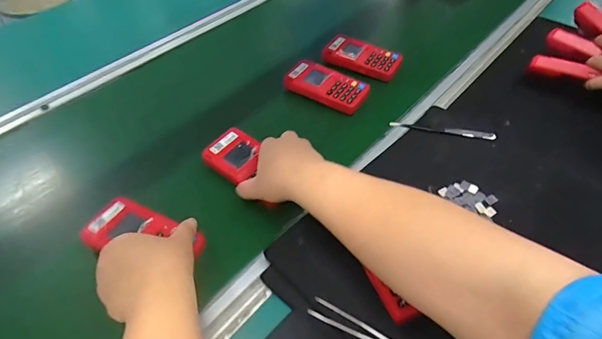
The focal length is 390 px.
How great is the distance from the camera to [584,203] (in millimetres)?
426

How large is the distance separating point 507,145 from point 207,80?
3.171 ft

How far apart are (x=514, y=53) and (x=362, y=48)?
235 millimetres

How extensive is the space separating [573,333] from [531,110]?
40.6 centimetres

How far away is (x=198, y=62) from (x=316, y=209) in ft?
3.260

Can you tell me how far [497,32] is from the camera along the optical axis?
0.688m

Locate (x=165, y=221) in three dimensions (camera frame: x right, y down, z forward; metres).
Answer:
(-0.149, 0.057, 0.424)

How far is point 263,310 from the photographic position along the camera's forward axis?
14.73 inches

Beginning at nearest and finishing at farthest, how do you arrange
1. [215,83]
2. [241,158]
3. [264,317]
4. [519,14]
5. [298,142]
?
[264,317], [298,142], [241,158], [519,14], [215,83]

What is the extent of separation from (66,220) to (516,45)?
78.9 cm

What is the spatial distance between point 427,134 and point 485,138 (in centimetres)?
7.3

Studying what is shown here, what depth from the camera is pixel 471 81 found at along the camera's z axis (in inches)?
22.42

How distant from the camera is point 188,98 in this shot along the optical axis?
1241mm

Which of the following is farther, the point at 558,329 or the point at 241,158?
the point at 241,158

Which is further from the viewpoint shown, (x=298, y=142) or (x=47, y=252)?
(x=47, y=252)

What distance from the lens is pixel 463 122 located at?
513 millimetres

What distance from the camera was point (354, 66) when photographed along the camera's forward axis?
61.7 cm

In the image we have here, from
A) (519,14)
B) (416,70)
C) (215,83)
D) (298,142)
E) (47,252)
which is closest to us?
(298,142)

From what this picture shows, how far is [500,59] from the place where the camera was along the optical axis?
1.976ft

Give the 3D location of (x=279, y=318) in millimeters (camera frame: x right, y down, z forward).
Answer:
(-20, 141, 366)

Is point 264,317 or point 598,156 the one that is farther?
point 598,156

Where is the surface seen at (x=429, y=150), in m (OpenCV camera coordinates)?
(0.162, -0.024, 0.486)

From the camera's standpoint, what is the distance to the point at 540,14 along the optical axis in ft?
2.348
